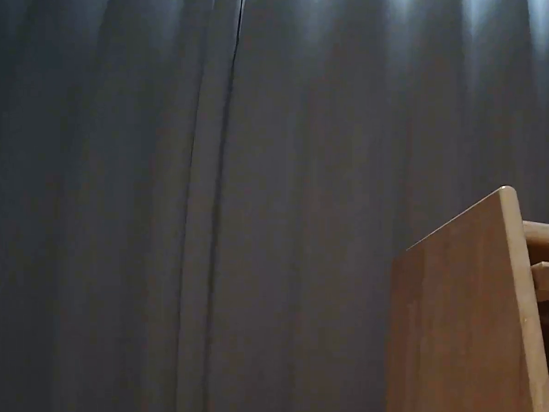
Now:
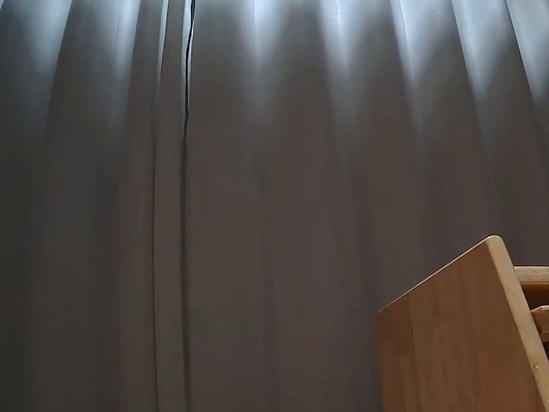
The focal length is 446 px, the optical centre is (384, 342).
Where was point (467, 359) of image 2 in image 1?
[465, 310]
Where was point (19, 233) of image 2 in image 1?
[62, 145]
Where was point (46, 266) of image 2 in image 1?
[85, 180]
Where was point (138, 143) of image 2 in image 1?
[186, 67]
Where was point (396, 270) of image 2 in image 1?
[429, 224]
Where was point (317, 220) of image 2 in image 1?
[355, 163]
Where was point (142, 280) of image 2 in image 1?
[177, 203]
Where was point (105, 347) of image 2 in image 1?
[134, 265]
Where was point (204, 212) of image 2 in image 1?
[244, 143]
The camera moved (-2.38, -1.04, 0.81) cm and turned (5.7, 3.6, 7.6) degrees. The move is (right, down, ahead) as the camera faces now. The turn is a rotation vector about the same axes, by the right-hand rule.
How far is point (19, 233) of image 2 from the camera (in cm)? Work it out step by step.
Same point in image 1: (62, 145)
Lens distortion: too large to triangulate
Depth: about 92.0 cm
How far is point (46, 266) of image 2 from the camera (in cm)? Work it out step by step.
Same point in image 1: (85, 180)
Lens distortion: too large to triangulate
Depth: about 92.7 cm
